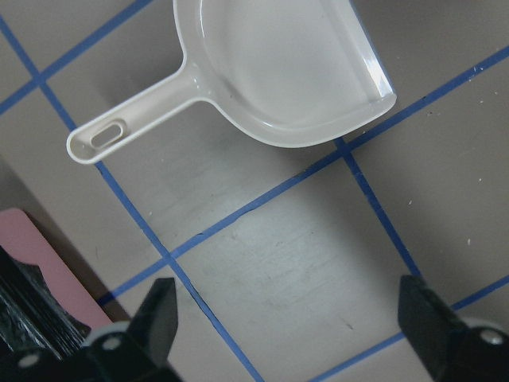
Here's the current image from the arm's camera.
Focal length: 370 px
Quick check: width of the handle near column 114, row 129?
3.0cm
